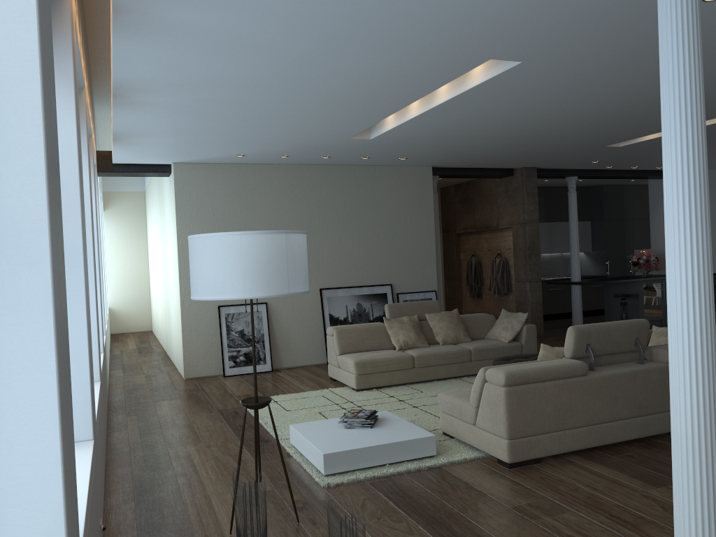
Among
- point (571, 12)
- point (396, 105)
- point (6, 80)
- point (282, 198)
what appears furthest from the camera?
point (282, 198)

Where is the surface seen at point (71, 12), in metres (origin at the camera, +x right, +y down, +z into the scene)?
(-1.49, -1.33, 3.22)

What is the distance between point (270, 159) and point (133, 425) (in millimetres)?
4066

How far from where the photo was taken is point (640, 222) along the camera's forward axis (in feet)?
47.9

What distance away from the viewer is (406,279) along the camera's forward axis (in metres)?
9.83

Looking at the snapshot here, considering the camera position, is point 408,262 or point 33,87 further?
point 408,262

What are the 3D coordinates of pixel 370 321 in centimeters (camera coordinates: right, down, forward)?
(20, 81, 947)

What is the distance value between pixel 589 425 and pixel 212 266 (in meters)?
3.08

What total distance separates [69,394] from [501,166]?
9447mm

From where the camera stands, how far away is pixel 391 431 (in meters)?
4.87

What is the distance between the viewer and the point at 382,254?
9.68 metres

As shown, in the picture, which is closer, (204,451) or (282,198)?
(204,451)

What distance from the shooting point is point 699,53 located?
8.04 ft

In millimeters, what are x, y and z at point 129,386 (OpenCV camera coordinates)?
(-3053, 1571, 8268)

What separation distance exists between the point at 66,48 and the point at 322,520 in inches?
117

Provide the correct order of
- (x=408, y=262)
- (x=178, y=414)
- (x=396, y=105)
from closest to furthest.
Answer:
(x=396, y=105) → (x=178, y=414) → (x=408, y=262)

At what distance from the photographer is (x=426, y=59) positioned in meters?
4.57

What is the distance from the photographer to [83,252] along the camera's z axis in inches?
126

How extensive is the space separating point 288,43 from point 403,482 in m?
3.06

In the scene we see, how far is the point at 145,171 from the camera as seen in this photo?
867 cm

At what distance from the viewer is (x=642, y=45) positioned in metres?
4.50

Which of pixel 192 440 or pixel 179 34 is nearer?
pixel 179 34

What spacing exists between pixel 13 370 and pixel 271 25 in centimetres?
291
